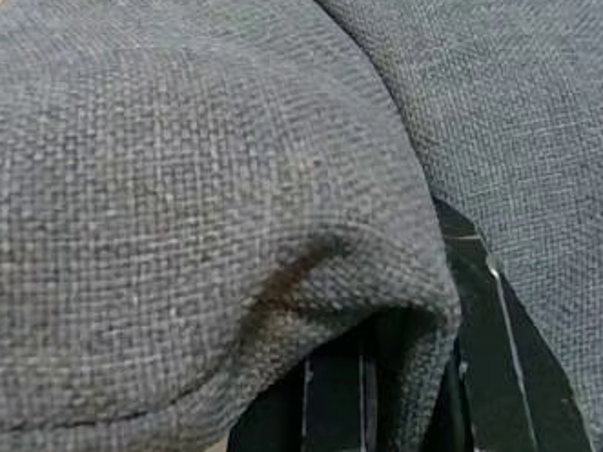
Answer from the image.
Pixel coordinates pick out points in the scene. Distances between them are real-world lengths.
The Euclidean distance from point (505, 294) to point (299, 410) measures 2.7 centimeters.
Of the pair point (505, 294) and point (507, 50), the one farther out is point (507, 50).
The range from the camera to point (489, 190) is 9.7 centimeters.
The actual distance between point (348, 0) and point (489, 190) is close to 3.6 centimeters.
The z-distance from the camera to point (243, 228) is 6.2 centimeters.
The photo places point (299, 410) at a depth of 6.9 centimeters.
The photo places point (348, 0) at a depth of 10.8 centimeters.
Going straight from point (243, 228) to point (507, 50) covers 6.1 centimeters.
